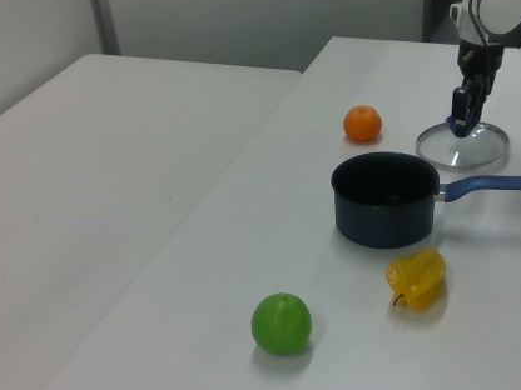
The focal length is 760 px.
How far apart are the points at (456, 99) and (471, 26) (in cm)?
12.4
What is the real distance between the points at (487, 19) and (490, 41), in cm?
13.7
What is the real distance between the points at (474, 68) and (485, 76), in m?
0.06
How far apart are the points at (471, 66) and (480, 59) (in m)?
0.02
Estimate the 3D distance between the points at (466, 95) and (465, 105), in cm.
1.9
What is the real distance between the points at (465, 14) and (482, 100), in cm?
19.3
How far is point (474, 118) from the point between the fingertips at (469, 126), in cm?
2.7
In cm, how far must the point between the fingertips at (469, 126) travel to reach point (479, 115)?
3.0
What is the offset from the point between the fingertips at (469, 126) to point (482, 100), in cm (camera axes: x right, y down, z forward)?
2.2, -4.5, -1.4
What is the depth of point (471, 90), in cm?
131.1
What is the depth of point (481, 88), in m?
1.32
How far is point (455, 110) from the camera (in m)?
1.32
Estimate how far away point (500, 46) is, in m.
1.28
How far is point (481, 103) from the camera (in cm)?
139.3
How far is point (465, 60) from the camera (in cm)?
129.1
